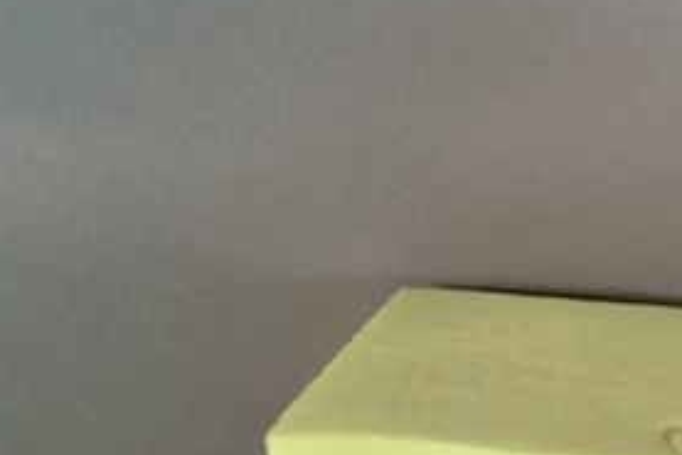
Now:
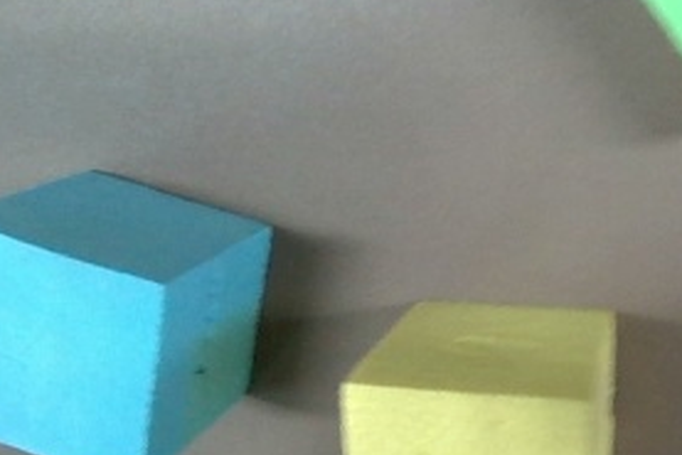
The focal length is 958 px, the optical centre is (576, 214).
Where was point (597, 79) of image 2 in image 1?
out of view
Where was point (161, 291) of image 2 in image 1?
out of view
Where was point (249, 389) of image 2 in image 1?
out of view
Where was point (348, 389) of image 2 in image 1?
moved
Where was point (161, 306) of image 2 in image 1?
out of view
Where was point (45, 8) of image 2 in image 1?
out of view
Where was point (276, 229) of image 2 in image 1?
out of view
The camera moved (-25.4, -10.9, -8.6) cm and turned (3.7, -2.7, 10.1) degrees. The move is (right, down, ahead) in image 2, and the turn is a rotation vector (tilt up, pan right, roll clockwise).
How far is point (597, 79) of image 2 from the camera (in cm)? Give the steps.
Same point in image 1: out of view, so can't triangulate
Depth by eye: about 26.1 cm
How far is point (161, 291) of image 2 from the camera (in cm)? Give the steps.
Same point in image 1: out of view, so can't triangulate
Depth by eye: about 23.1 cm
